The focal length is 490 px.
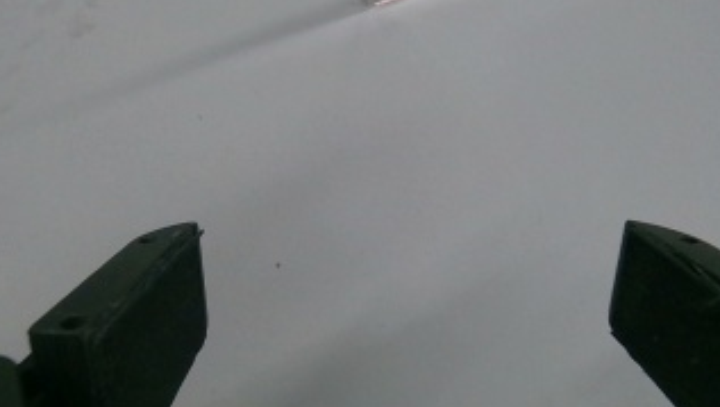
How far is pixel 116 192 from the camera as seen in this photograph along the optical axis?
0.575 feet

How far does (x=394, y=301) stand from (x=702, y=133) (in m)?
0.130

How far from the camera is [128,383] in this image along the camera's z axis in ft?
0.225

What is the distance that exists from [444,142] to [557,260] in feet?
0.191

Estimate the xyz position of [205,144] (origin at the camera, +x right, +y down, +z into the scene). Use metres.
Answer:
(-0.058, -0.022, 0.186)

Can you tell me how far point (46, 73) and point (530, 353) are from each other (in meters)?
0.223

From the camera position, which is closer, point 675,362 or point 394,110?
point 675,362

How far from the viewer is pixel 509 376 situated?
0.133m

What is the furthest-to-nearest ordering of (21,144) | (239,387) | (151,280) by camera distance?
1. (21,144)
2. (239,387)
3. (151,280)

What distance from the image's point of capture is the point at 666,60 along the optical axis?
202mm

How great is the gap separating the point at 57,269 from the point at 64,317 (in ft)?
0.365

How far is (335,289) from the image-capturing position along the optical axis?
15.0cm

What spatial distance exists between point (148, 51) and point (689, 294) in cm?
22.0

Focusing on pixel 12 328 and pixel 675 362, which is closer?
pixel 675 362

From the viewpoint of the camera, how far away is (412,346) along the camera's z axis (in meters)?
0.139

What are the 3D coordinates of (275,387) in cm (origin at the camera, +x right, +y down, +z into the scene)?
(-2.3, 5.1, 13.4)

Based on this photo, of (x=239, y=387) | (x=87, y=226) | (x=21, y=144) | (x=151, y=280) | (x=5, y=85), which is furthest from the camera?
(x=5, y=85)

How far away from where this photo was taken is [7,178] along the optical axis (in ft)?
0.595

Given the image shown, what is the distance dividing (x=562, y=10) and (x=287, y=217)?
0.516 ft

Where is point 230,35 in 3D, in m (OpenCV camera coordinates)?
(-0.058, -0.076, 0.223)

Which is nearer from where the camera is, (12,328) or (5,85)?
(12,328)

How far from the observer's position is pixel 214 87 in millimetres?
204

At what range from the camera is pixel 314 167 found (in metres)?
0.177
